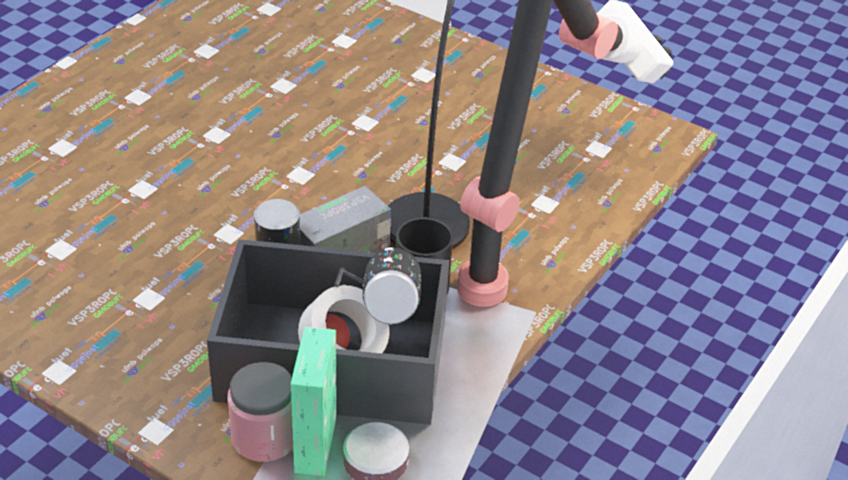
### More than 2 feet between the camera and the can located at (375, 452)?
Yes.

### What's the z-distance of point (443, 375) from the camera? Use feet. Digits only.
6.2

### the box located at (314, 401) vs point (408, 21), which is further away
point (408, 21)

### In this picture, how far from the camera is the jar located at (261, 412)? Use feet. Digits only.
5.5

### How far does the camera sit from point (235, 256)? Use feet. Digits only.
6.1

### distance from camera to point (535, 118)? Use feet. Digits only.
7.7

